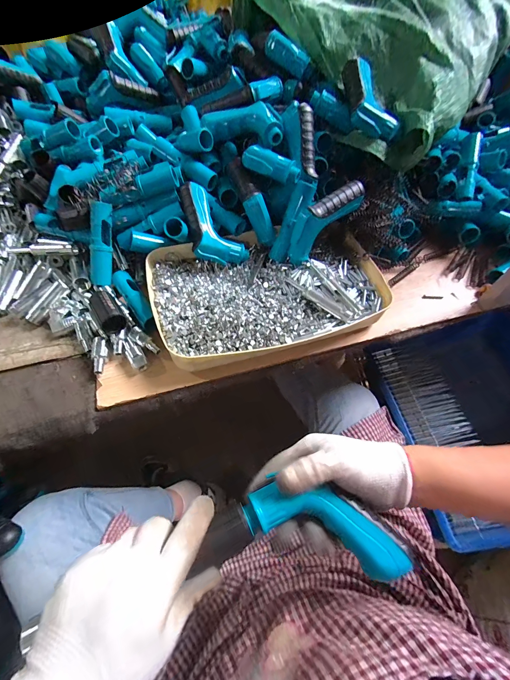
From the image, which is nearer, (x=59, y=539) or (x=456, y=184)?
(x=59, y=539)

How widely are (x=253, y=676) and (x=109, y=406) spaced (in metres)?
0.287

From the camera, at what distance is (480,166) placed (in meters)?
0.559

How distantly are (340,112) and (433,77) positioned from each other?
0.135 metres

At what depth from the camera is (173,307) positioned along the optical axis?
0.405 meters

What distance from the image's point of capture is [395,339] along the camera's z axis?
466 mm

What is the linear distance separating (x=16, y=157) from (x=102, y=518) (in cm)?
63.7

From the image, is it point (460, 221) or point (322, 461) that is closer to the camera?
point (322, 461)

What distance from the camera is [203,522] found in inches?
9.38

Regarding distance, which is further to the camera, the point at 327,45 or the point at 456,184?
the point at 456,184

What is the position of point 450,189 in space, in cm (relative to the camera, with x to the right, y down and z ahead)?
(34.8, -26.7, 53.6)

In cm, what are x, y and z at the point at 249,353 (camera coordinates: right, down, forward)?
(-0.8, 1.8, 37.2)

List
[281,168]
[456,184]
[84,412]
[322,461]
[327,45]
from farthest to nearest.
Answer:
[456,184], [327,45], [281,168], [84,412], [322,461]

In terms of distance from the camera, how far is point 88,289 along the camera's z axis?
1.488 ft

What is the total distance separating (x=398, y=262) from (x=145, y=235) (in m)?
0.427

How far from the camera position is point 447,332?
0.758 metres

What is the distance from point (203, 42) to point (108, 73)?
0.607 feet

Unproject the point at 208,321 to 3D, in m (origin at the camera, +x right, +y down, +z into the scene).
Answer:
(-0.061, -0.023, 0.387)

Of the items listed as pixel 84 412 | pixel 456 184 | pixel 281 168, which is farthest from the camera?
pixel 456 184

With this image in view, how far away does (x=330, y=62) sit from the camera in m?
0.478

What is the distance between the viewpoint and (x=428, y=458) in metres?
0.273

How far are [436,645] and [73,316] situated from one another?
0.508 metres

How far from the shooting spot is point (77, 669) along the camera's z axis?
0.171 m
